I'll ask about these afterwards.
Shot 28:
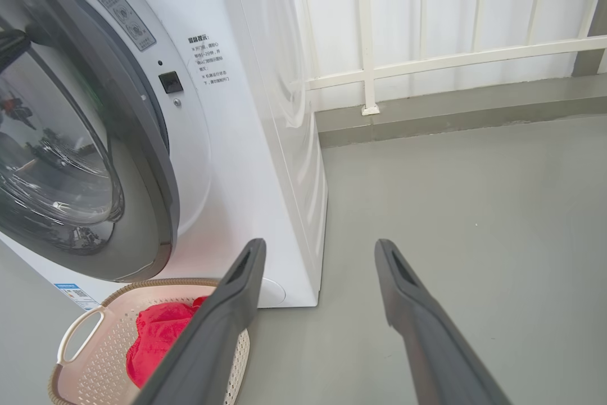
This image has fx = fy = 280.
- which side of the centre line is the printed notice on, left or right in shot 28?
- Left
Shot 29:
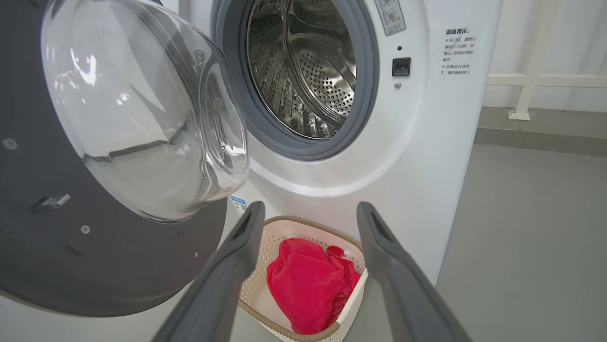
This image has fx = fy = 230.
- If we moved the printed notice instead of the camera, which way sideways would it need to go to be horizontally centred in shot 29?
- Left
